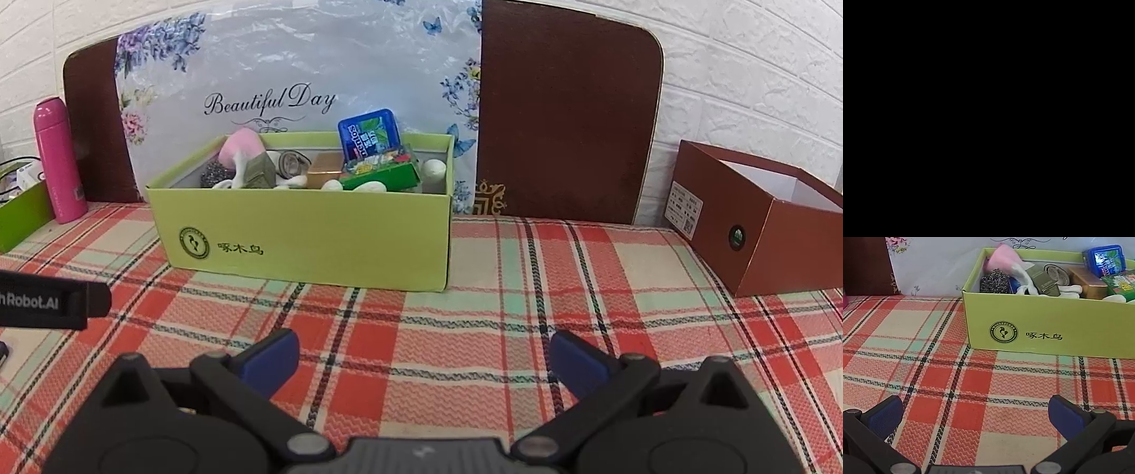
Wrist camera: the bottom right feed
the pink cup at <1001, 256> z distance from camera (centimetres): 34.6
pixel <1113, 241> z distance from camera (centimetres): 33.6
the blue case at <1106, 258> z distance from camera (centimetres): 30.2
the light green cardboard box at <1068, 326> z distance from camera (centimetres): 27.9
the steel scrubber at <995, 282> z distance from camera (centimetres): 32.2
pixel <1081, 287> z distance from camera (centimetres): 29.9
